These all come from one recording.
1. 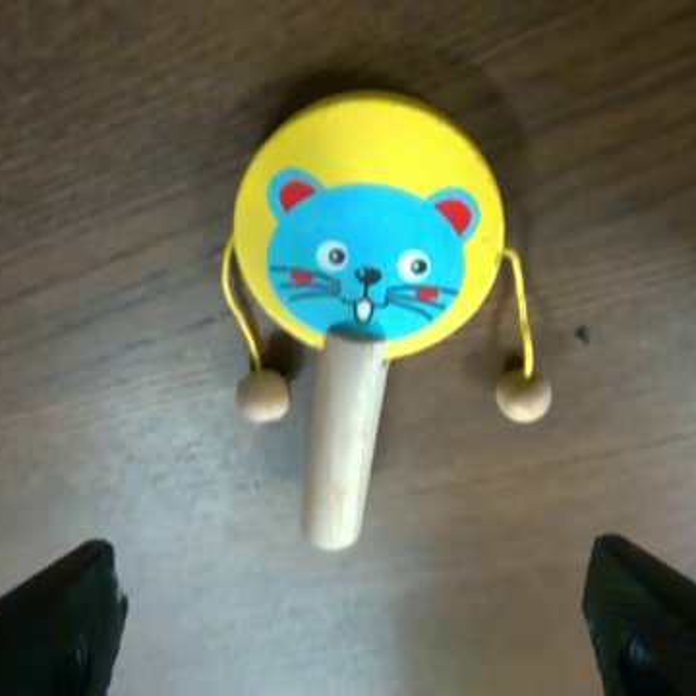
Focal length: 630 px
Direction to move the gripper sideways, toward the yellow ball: right.
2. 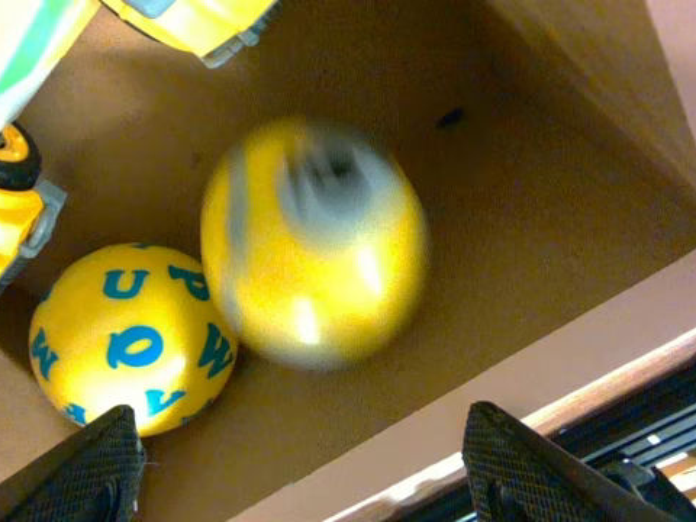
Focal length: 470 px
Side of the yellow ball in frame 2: left.
